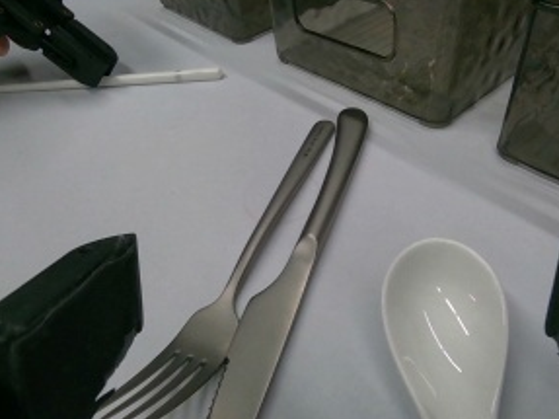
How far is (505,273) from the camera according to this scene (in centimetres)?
16.3

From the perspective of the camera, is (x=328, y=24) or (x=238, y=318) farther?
(x=328, y=24)

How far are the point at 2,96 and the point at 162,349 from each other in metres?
0.294

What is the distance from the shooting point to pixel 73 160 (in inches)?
10.54

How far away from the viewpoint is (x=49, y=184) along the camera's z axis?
25.4 centimetres

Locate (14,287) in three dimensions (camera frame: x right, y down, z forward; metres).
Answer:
(-0.122, 0.036, 0.200)

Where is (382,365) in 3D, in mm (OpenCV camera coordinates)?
(36, 55, 145)

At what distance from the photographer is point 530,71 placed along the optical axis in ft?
0.581

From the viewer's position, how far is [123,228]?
0.217 metres

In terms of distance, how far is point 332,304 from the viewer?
0.544ft

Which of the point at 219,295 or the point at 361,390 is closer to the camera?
the point at 361,390

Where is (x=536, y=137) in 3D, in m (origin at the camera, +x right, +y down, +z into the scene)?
(0.119, -0.033, 0.190)

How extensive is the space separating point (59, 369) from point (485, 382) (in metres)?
0.121

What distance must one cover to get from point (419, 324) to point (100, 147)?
0.222 meters

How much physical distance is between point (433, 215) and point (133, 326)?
0.144 metres

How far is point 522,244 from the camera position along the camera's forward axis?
0.171 metres

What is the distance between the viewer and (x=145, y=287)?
18.8 centimetres

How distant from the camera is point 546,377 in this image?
0.437ft

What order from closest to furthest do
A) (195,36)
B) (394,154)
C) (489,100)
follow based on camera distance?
(394,154), (489,100), (195,36)

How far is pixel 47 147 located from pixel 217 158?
0.122m

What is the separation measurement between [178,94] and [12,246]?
0.148 meters

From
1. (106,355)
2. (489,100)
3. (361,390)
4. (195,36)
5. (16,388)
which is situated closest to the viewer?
(16,388)

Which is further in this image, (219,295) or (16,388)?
(219,295)
